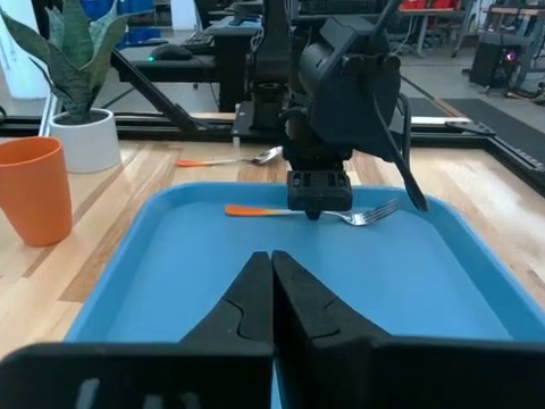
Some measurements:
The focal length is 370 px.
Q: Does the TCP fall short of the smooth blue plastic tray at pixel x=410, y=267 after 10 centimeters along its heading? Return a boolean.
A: True
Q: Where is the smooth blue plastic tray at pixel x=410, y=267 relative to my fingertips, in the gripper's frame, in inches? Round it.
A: right 7, then down 5, then forward 9
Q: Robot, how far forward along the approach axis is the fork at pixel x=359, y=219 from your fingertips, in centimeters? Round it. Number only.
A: 30
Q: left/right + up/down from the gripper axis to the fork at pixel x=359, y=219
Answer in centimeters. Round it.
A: right 14, then down 11
